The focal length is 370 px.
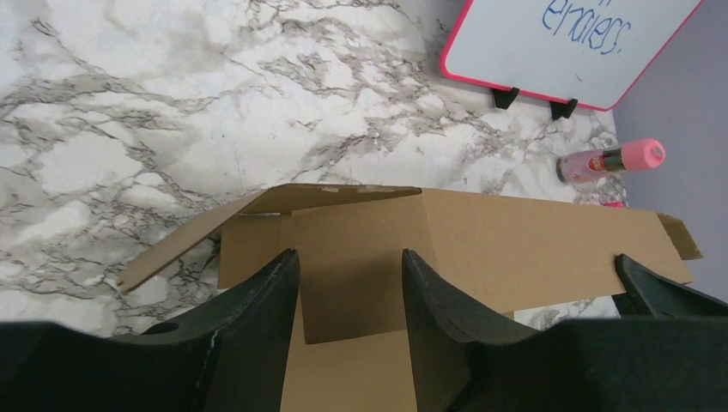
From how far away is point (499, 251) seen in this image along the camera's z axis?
0.636 feet

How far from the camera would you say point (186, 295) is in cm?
28.1

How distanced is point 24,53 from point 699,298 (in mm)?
464

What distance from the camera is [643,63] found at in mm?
588

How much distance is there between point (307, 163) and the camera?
1.144 feet

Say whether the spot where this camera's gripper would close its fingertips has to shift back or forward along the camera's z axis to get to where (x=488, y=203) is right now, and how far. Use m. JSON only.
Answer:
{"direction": "forward", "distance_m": 0.055}

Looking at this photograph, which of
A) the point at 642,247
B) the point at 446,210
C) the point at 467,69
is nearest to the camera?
the point at 446,210

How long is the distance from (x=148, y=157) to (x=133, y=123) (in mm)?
27

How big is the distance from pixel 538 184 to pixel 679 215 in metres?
0.35

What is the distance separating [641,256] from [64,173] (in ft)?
1.32

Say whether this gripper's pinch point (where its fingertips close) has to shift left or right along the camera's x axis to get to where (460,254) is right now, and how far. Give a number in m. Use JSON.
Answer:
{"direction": "right", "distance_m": 0.052}

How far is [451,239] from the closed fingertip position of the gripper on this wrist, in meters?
0.06

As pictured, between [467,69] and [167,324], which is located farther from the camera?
[467,69]

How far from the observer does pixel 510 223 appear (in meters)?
0.21

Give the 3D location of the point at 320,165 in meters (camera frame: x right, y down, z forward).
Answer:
(-0.045, -0.043, 0.356)

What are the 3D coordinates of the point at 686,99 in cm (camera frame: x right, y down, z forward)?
(56.9, -19.8, 65.6)

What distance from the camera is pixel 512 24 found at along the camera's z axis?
0.42 metres

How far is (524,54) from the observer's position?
0.46m

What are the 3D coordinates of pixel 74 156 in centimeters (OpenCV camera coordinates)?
(-20.0, -3.7, 25.1)

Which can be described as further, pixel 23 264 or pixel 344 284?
pixel 23 264

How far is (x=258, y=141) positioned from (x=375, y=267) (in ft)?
0.67

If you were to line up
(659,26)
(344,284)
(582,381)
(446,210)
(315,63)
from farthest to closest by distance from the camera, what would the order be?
1. (659,26)
2. (315,63)
3. (446,210)
4. (344,284)
5. (582,381)

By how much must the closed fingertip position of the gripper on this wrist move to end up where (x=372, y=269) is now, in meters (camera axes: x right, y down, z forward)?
(0.009, 0.008, 0.016)

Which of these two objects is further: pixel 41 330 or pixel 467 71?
pixel 467 71

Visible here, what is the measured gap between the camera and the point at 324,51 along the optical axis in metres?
0.37

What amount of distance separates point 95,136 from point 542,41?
484 mm

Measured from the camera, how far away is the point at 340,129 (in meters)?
0.37
